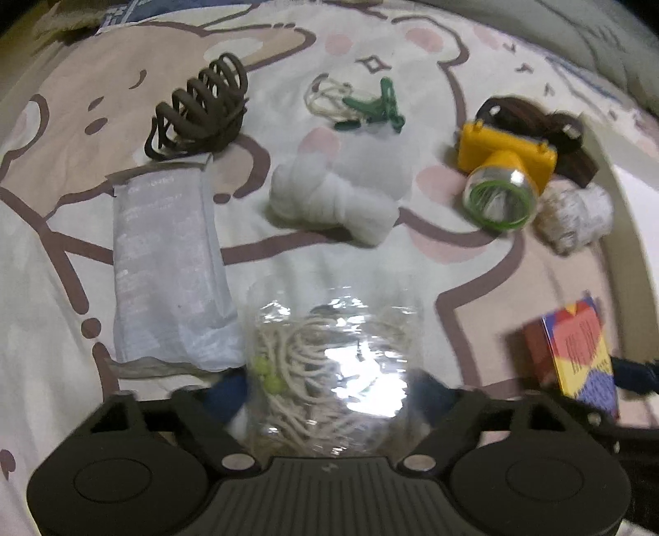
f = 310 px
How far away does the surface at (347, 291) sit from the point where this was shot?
0.159 m
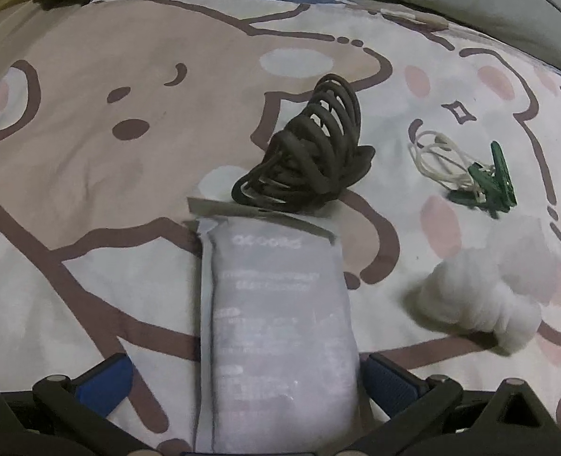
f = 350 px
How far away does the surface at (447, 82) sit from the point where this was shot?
0.295 m
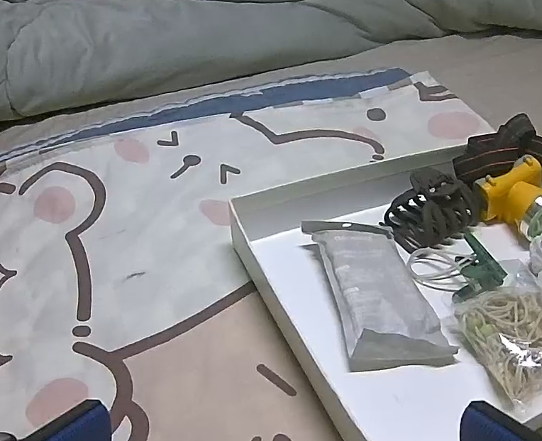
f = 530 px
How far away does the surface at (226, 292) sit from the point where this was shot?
0.416 m
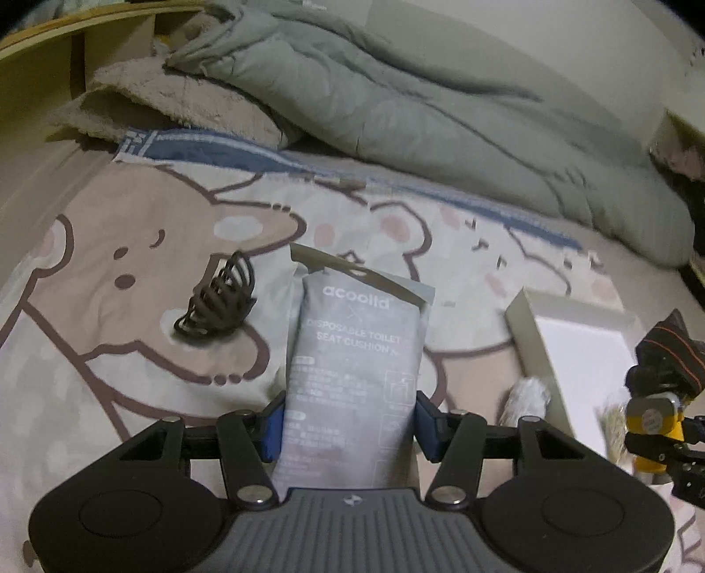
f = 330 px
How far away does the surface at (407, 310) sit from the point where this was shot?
0.150 m
